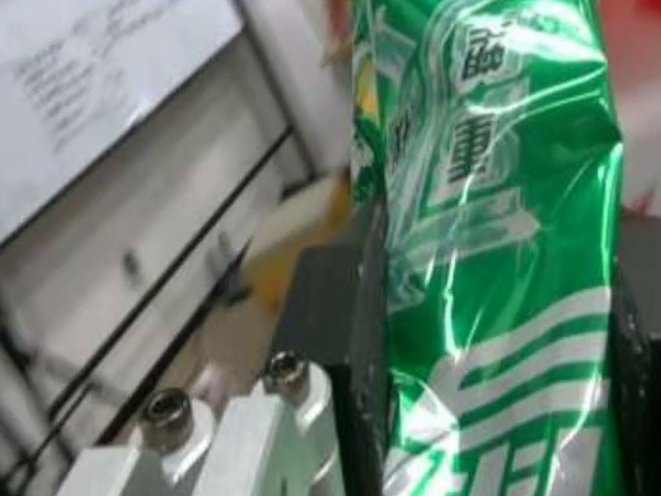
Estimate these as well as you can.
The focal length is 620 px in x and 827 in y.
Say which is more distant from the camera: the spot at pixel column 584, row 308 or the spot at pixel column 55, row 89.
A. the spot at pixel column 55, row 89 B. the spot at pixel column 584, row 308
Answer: A. the spot at pixel column 55, row 89
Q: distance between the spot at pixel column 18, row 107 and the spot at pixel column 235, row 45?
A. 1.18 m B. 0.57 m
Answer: A. 1.18 m
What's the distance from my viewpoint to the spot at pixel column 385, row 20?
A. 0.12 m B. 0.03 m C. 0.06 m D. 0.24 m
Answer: A. 0.12 m
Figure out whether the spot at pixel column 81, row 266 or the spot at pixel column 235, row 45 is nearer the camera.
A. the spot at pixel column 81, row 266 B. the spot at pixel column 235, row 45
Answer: A. the spot at pixel column 81, row 266
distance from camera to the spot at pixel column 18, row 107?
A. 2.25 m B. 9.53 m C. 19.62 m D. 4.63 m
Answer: A. 2.25 m
